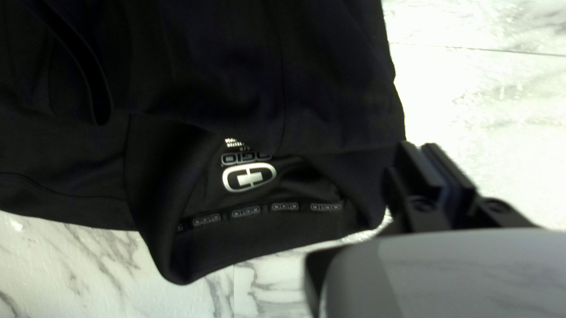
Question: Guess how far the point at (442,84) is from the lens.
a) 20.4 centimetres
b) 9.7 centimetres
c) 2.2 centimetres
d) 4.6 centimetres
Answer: a) 20.4 centimetres

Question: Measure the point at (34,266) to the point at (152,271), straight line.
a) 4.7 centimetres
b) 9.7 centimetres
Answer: b) 9.7 centimetres

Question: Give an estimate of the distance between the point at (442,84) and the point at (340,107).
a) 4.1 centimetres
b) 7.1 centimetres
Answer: b) 7.1 centimetres

